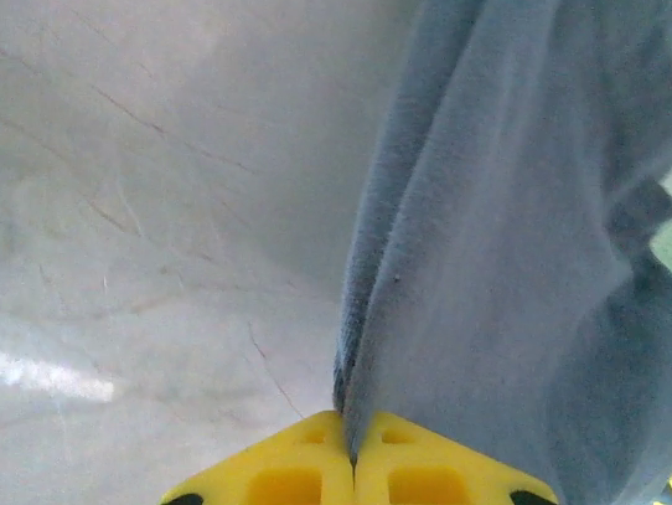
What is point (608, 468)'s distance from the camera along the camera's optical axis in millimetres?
209

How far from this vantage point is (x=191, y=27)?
0.336 ft

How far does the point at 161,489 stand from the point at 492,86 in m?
0.162

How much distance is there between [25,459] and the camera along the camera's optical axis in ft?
0.396

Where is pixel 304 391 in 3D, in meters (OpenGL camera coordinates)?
(-0.011, -0.050, -0.174)

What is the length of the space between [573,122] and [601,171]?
0.133 ft

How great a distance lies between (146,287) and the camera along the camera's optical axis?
0.121 metres

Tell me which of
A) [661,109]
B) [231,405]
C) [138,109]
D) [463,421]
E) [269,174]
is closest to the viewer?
[138,109]

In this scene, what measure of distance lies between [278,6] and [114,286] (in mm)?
75

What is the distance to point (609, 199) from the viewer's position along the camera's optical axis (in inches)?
9.25

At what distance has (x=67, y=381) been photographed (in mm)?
119

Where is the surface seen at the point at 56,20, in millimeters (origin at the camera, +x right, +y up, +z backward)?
(-50, 42, -88)

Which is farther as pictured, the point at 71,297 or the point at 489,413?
the point at 489,413

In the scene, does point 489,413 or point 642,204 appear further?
point 642,204

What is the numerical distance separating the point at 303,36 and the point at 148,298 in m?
0.075

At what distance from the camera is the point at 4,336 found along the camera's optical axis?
106 millimetres

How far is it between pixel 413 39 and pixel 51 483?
155 millimetres

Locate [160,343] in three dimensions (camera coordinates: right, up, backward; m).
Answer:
(-0.046, -0.024, -0.130)

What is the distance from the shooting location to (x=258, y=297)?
14.4cm

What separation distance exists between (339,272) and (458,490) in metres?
0.097

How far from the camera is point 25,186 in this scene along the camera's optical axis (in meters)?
0.096

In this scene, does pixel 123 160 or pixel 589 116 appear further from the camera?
pixel 589 116

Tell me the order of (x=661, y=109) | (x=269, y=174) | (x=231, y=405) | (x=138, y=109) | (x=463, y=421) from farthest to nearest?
(x=661, y=109) → (x=463, y=421) → (x=231, y=405) → (x=269, y=174) → (x=138, y=109)
